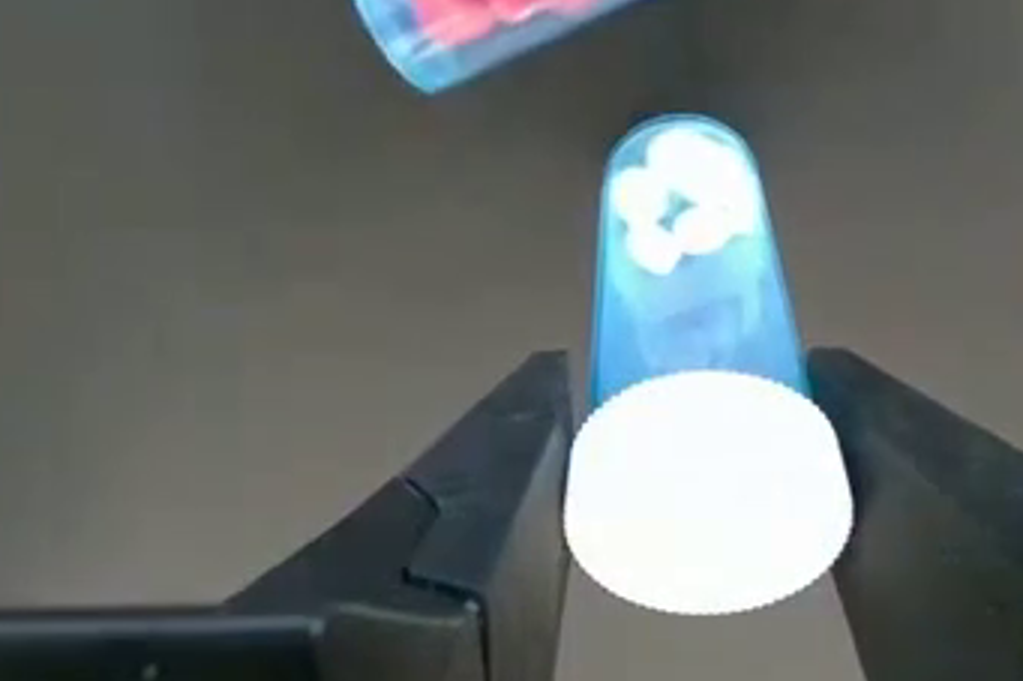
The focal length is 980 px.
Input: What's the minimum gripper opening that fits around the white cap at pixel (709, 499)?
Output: 2.5cm
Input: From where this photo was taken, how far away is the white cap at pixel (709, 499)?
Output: 8.7cm
